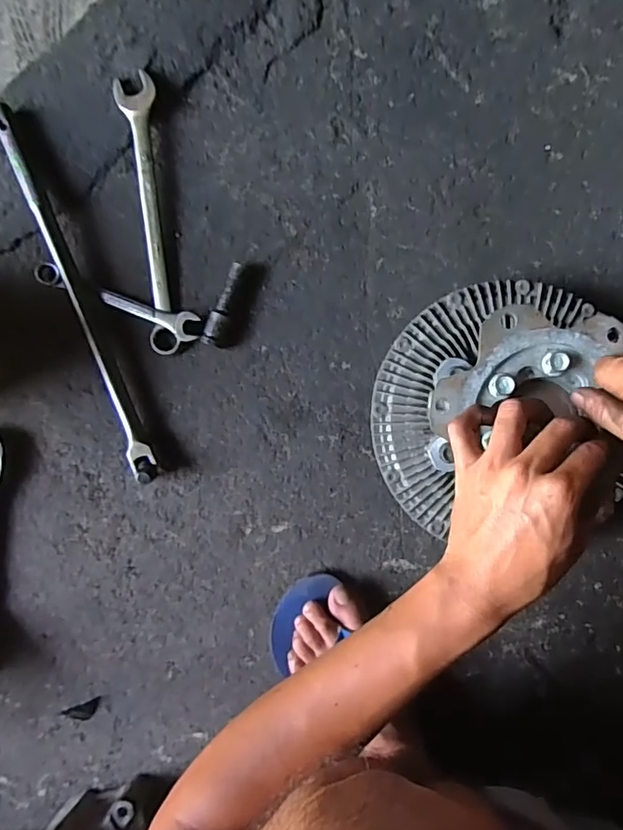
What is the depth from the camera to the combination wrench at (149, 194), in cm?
49.8
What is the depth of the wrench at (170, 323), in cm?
50.3
